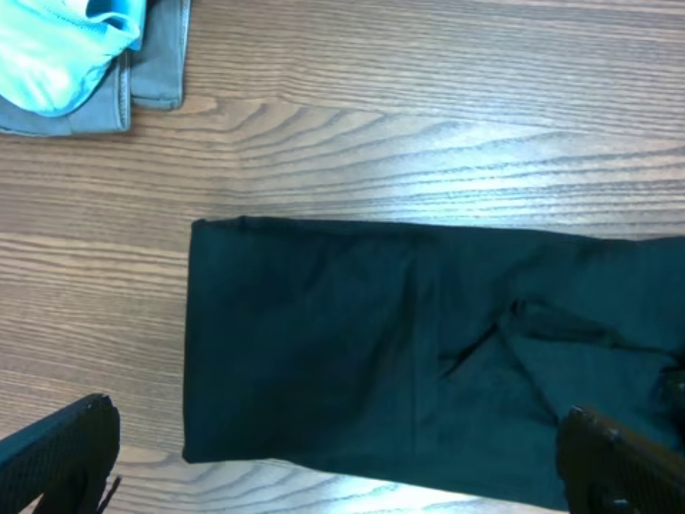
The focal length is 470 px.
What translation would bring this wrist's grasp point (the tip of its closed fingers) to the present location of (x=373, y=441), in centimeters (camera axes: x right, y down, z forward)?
(2.4, 10.6, 25.5)

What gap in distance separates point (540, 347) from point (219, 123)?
0.296 metres

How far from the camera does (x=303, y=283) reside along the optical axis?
348 millimetres

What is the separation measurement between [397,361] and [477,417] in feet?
0.237

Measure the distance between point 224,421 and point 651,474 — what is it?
1.058 ft

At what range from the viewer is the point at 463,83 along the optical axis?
0.352 m

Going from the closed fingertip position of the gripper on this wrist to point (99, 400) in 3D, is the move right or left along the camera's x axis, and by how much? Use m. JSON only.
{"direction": "left", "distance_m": 0.047}

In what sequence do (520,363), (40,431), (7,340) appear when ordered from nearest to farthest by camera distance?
(40,431), (520,363), (7,340)

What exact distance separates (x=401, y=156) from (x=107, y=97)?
0.212 metres

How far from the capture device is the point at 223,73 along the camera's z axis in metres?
0.360

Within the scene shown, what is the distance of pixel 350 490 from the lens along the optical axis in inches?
14.27

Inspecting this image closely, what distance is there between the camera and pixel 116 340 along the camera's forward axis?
0.369 meters

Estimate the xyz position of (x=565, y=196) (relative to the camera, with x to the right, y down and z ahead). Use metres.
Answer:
(0.169, -0.046, 0.350)

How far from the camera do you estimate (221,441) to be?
1.157 feet

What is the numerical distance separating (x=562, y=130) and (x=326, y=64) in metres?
0.187

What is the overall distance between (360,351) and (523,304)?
125 mm

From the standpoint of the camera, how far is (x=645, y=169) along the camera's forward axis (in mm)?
346

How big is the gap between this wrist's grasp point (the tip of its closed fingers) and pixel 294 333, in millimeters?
255

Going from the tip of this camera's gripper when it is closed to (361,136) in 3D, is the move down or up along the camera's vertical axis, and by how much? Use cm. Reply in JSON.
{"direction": "up", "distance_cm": 12.6}

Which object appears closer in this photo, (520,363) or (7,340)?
(520,363)

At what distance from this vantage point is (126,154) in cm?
36.5

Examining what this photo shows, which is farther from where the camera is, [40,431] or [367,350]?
[367,350]

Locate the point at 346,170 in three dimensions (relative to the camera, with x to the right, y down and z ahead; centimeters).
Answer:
(0.3, -6.6, 35.8)

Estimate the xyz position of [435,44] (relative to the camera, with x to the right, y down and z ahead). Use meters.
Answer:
(0.071, -0.161, 0.352)

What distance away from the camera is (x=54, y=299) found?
0.371 m

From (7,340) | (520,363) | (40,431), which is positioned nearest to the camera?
(40,431)
